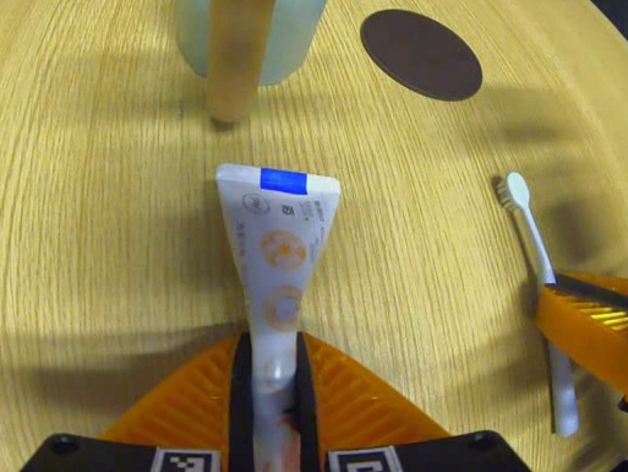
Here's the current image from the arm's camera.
Q: Say whether the brush at (531, 228) is located less than 27 cm from the camera that shot this.
A: Yes.
Q: What's the camera depth reading for the flat dark round coaster at (421, 55)? In cm, please. Reply in plain English.
A: 22.9 cm or so.
Q: What's the distance to point (387, 316) from the camera position? In cm, please. Reply in plain English.
A: It's 16.9 cm away.
Q: Let me check the distance from point (43, 139) to the flat dark round coaster at (421, 55). In cm, please. Reply in plain English.
A: approx 23.6 cm
Q: Say the depth of point (598, 218). In cm, please. Reply in plain English.
A: It's roughly 22.4 cm from the lens.
Q: For point (43, 139) and point (197, 391), which is farther from the camera? Reply in plain English.
A: Point (43, 139) sits farther back.
